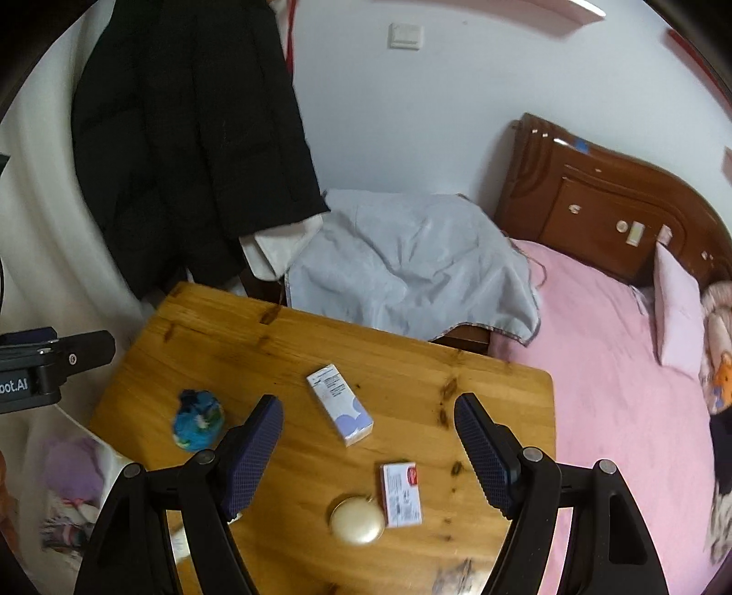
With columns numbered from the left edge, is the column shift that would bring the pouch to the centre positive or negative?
Positive
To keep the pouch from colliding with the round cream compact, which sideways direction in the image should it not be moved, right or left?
Right
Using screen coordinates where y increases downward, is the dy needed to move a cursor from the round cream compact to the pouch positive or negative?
Negative
